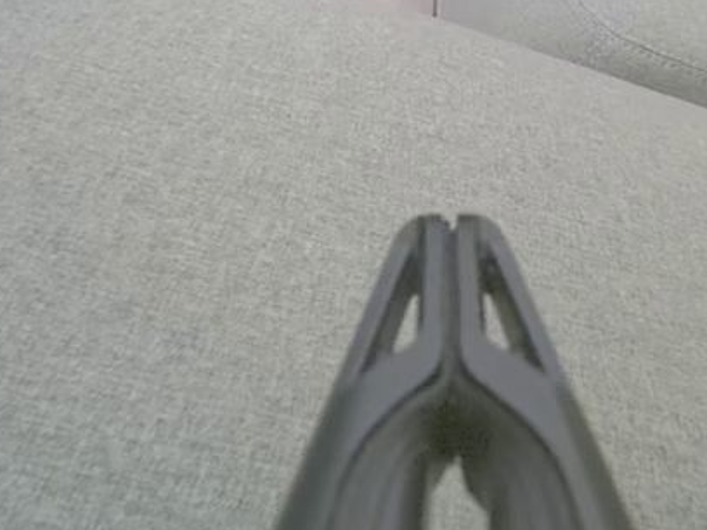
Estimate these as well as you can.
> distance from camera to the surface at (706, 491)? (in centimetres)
20 cm
